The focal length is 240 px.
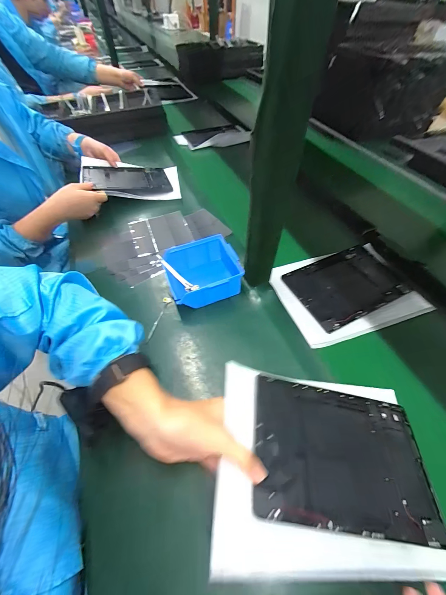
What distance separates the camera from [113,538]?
1.050 ft

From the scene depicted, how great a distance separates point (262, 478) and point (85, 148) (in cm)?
91.0

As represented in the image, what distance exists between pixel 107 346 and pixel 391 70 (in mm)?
1113

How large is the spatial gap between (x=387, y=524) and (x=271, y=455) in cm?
14.5

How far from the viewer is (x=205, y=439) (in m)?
0.254

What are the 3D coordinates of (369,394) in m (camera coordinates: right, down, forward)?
(0.225, 0.148, 0.372)

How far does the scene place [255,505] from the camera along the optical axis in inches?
10.02

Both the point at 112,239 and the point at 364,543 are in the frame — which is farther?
the point at 112,239

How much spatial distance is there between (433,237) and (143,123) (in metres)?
1.029

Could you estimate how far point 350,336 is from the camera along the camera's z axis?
1.454 ft

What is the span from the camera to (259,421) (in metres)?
0.310

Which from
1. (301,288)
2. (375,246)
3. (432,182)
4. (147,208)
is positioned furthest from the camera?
(432,182)

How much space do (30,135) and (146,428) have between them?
2.955 ft

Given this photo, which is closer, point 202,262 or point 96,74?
point 202,262

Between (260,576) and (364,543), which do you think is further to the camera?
(364,543)

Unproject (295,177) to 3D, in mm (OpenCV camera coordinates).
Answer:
(233, -387, 780)

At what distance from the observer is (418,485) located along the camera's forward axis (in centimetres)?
30.9

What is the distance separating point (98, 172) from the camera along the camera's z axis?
71.1cm

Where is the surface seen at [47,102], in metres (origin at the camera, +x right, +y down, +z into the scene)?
(-0.680, -0.756, 0.941)

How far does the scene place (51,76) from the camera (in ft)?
3.847

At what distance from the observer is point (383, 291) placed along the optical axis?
51.0 centimetres

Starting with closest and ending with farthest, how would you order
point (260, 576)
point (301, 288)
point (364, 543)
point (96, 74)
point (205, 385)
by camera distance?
point (260, 576), point (364, 543), point (205, 385), point (301, 288), point (96, 74)

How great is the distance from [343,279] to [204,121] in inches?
43.58
